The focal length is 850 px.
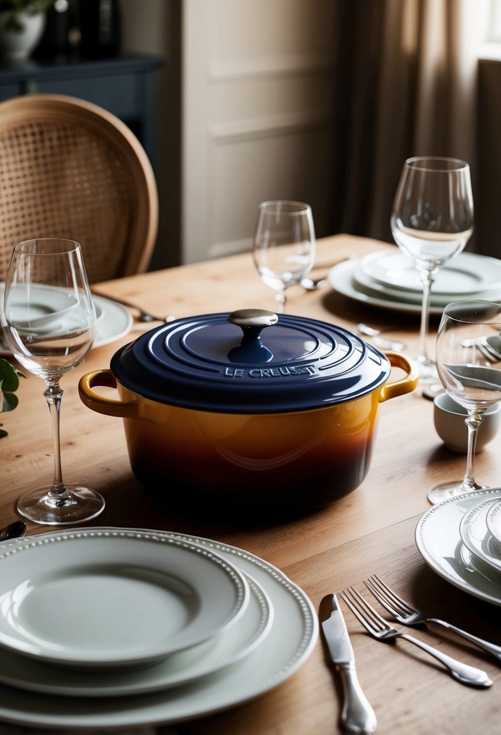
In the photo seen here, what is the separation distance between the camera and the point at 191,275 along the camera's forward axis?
1575 mm

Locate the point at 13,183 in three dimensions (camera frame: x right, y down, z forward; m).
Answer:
(-0.50, -0.38, 1.78)

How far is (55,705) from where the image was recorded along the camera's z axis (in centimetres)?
53

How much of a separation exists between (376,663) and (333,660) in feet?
0.11

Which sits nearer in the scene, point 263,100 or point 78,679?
point 78,679

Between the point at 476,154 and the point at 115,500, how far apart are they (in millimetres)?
2655

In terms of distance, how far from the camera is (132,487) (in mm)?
863

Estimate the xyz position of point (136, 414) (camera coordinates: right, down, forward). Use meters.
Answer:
(-0.11, 0.04, 0.78)

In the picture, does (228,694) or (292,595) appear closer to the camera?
(228,694)

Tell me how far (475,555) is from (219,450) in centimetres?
23

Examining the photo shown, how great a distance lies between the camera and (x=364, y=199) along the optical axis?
11.8ft

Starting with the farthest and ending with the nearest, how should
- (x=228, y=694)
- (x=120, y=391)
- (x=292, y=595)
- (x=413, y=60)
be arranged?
1. (x=413, y=60)
2. (x=120, y=391)
3. (x=292, y=595)
4. (x=228, y=694)

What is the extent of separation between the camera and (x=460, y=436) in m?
0.95

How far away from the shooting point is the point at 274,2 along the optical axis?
3369mm

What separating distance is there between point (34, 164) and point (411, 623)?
1423 mm

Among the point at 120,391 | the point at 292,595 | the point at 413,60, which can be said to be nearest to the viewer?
the point at 292,595

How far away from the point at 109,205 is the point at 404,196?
0.88 metres

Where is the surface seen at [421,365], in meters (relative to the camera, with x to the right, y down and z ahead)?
(0.24, 0.00, 1.20)

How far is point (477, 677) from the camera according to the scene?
60cm

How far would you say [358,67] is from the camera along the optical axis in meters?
3.54

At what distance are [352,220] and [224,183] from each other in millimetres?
566

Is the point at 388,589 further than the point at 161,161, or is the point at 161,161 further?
the point at 161,161

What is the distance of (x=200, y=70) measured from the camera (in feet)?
10.6
